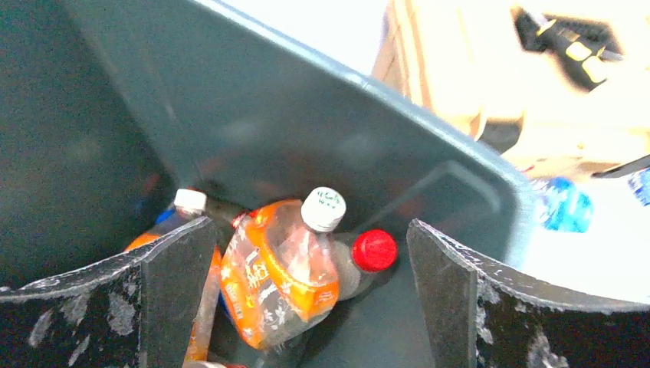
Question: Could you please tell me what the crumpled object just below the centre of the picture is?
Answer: A crushed plastic bottle

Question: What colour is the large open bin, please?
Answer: Dark bluish grey

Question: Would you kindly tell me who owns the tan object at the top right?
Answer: Sorry, I can't tell from the photo

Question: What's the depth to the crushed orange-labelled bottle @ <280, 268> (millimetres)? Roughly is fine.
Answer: The depth is 264 mm.

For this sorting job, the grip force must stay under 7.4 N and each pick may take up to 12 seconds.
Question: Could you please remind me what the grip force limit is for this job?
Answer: The grip force must stay under 7.4 N.

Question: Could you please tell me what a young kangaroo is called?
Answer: A young kangaroo is called a joey.

